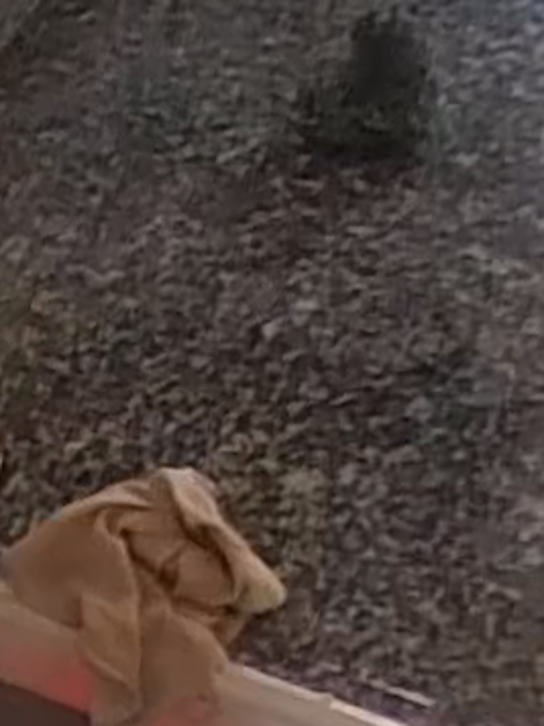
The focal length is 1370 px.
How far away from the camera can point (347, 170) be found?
0.800 metres

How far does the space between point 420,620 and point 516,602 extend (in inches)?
1.69

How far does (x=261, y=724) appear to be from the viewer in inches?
22.04

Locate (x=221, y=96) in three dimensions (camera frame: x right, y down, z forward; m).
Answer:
(-0.032, -0.165, 0.848)

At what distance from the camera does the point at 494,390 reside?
0.687 m

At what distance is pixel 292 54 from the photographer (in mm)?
880

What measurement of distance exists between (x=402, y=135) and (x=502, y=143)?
0.060 meters

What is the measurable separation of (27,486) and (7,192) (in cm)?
21.9

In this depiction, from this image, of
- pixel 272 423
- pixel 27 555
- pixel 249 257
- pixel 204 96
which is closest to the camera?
pixel 27 555

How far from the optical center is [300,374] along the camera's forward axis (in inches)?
27.25

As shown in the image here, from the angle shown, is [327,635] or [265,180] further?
[265,180]

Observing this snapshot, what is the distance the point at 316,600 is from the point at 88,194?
0.983ft

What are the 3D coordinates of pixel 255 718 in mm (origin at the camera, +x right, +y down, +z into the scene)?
(-7, 145, 561)

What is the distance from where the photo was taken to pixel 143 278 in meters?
0.740

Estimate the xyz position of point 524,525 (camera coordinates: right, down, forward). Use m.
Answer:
(0.114, 0.074, 0.632)

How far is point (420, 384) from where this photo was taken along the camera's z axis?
0.689 meters

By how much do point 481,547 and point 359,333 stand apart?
143 millimetres

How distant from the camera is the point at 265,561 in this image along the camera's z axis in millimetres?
615

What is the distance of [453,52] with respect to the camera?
87.0 centimetres

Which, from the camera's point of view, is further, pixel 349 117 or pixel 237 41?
pixel 237 41

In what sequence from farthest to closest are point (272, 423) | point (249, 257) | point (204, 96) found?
1. point (204, 96)
2. point (249, 257)
3. point (272, 423)

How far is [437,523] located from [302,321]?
0.142 m

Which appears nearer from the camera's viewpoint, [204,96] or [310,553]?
[310,553]
